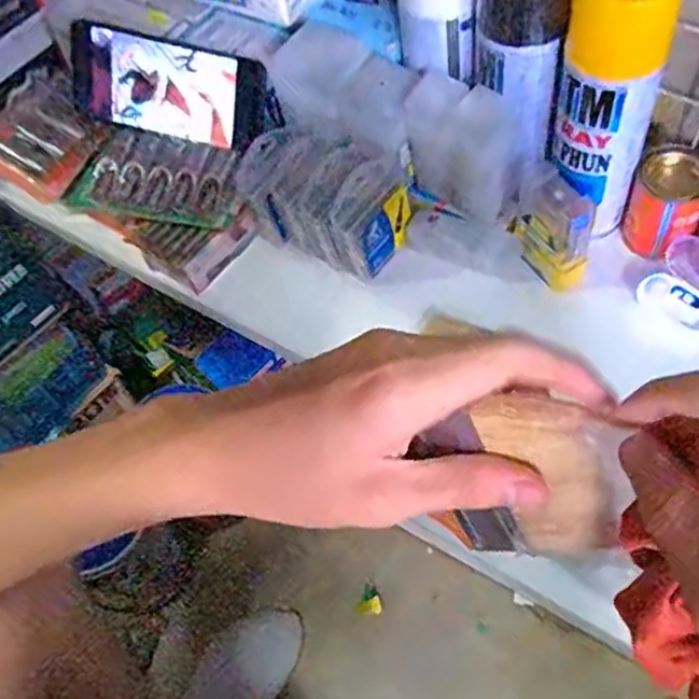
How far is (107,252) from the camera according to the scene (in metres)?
0.701

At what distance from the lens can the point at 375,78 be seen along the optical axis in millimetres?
541

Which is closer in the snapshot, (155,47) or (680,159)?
(680,159)

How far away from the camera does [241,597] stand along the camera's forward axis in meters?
0.775

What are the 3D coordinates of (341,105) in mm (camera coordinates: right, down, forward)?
(-3, -189, 552)

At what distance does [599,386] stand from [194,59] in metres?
0.477

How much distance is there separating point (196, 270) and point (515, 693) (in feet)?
1.811

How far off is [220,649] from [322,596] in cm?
12.4

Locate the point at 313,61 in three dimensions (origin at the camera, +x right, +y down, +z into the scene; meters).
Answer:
(-0.025, -0.224, 0.561)

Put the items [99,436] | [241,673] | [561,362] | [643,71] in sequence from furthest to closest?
[241,673], [643,71], [99,436], [561,362]

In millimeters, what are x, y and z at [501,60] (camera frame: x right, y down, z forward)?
(107, -198, 480)

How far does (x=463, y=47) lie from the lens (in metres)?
0.503

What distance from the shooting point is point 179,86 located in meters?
0.596

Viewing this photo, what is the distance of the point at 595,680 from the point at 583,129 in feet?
1.874

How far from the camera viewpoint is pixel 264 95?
1.890 ft

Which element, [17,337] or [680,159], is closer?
[680,159]

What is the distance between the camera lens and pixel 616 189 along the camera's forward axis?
50.9 centimetres

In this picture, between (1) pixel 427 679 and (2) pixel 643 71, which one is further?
(1) pixel 427 679

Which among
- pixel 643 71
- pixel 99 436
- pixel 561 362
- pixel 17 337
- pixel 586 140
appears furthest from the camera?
pixel 17 337

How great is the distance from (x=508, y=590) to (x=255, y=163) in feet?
1.766

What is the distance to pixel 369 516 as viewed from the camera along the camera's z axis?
0.248 m

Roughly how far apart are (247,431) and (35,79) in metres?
0.542

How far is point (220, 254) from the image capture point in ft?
1.916
